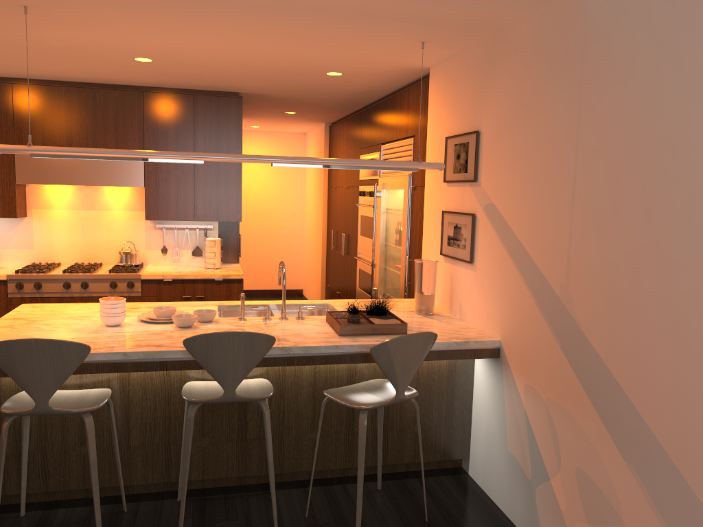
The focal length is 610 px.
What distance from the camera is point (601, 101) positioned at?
247 centimetres

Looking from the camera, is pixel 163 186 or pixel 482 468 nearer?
pixel 482 468

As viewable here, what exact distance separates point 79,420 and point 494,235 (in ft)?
7.93

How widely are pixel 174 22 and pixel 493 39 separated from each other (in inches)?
69.6

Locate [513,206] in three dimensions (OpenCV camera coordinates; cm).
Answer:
(84, -30, 318)

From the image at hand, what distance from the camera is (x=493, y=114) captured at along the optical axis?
3.39 m

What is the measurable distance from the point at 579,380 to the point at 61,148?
9.19 ft

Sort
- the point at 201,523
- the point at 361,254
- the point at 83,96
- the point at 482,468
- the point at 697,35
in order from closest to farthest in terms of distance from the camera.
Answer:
the point at 697,35 → the point at 201,523 → the point at 482,468 → the point at 83,96 → the point at 361,254

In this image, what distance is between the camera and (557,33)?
2.78m

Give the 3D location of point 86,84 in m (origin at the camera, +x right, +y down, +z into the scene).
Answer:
(-2.36, -1.60, 5.43)

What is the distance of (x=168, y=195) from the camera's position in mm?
5673

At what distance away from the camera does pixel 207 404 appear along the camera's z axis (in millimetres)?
3293

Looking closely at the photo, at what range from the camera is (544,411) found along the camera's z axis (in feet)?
9.46

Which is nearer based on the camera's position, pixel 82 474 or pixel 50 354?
pixel 50 354

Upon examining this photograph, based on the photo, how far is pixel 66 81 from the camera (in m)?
5.39

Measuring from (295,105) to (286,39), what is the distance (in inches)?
113

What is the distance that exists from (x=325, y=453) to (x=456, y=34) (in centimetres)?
250

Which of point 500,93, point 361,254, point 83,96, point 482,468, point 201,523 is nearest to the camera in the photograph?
point 201,523

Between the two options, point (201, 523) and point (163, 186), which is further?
point (163, 186)

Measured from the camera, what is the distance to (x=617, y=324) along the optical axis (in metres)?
2.37

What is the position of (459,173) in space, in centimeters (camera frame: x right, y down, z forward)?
(68, -56, 381)

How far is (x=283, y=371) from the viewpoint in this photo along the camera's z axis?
3.37 meters

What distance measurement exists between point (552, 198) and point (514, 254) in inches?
17.3
